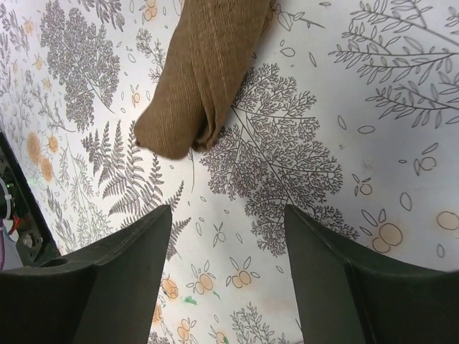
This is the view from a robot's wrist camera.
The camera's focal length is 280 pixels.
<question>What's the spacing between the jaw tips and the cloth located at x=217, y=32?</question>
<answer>4 inches</answer>
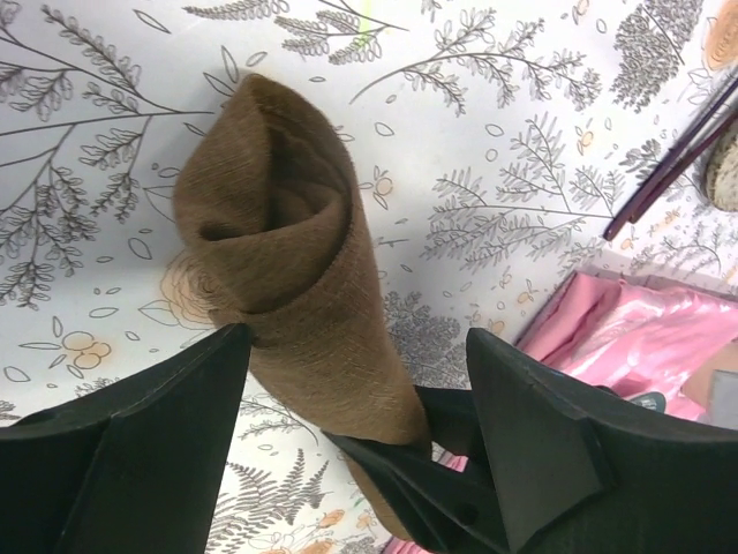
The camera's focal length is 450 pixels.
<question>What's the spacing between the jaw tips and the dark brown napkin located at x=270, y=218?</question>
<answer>2 inches</answer>
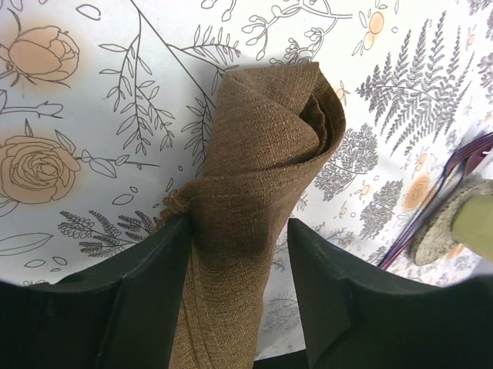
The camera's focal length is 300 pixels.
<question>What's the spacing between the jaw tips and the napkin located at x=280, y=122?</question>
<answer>2 inches</answer>
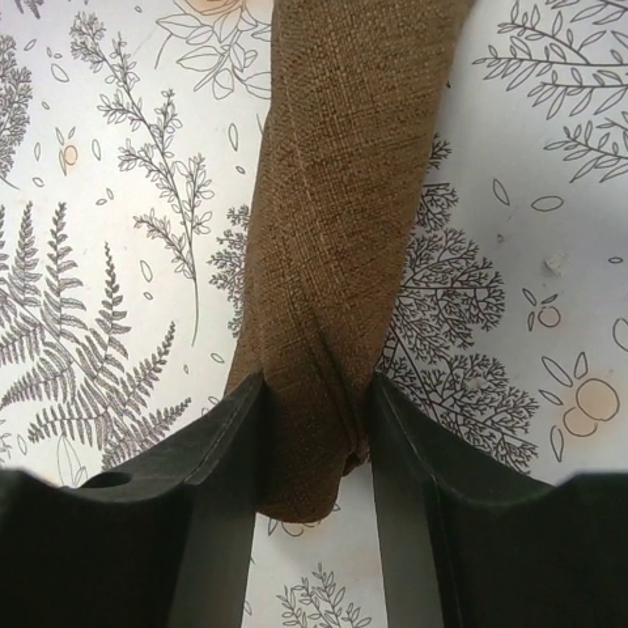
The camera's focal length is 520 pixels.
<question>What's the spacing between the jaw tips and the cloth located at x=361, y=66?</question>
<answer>3 inches</answer>
